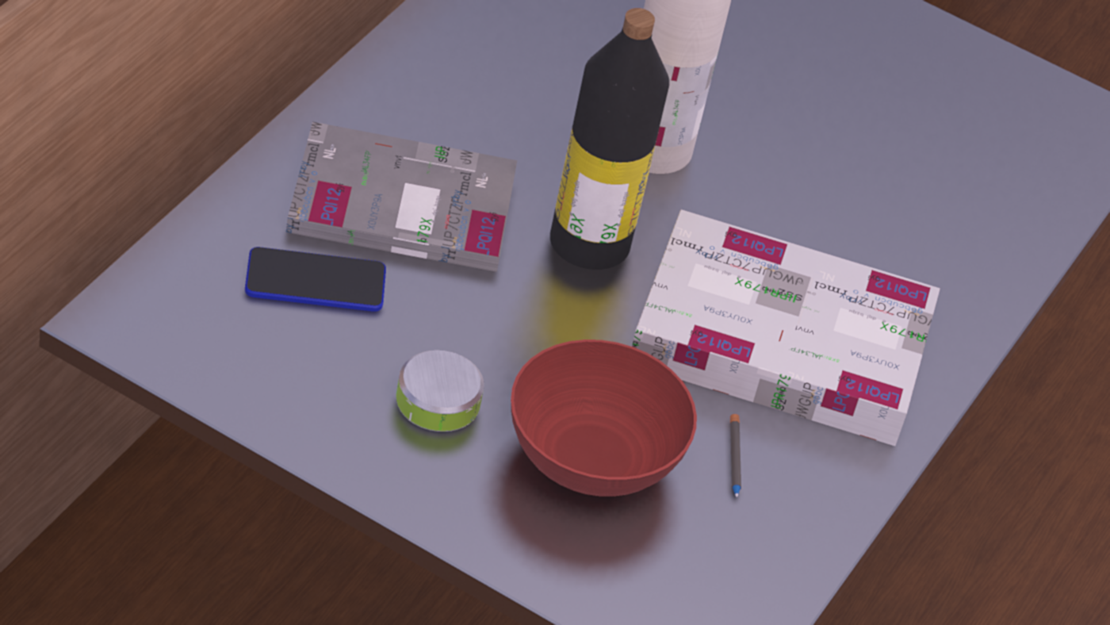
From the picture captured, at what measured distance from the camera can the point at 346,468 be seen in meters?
2.847

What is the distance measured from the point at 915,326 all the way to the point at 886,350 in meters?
0.052

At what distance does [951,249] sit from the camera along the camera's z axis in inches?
125.93

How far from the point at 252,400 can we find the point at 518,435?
0.895 feet

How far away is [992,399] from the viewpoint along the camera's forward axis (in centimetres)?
394.1

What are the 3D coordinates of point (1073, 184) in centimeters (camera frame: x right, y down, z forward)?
(58.6, -14.5, 330.5)

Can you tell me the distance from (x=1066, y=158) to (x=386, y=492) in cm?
96.5

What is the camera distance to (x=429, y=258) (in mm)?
3065

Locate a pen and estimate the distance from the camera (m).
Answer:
[735,454], 2.925 m

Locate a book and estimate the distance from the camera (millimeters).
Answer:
(402, 197), 3094 millimeters

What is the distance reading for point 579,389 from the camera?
2.935 metres

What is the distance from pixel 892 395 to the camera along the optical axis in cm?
295.7

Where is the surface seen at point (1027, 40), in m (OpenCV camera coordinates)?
(0.725, -0.418, 4.495)

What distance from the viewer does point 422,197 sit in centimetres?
309.9

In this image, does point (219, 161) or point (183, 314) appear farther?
point (219, 161)

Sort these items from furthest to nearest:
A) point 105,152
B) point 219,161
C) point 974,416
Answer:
point 974,416 > point 219,161 > point 105,152

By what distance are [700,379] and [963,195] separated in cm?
45.7

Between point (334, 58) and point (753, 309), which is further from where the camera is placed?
point (334, 58)

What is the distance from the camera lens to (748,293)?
3.028 m
